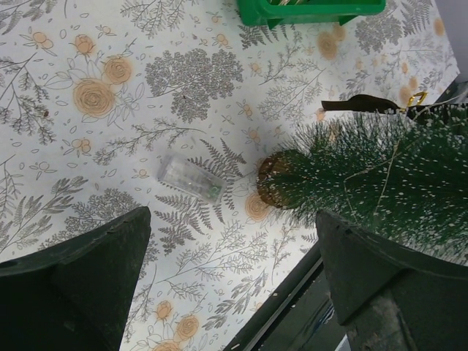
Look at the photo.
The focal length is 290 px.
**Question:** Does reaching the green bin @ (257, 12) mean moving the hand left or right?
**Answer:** right

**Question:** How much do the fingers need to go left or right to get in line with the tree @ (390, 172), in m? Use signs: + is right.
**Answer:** +0.096

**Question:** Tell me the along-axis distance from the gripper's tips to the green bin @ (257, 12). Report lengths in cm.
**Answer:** 28.7

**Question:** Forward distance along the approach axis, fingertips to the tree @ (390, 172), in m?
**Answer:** 0.032

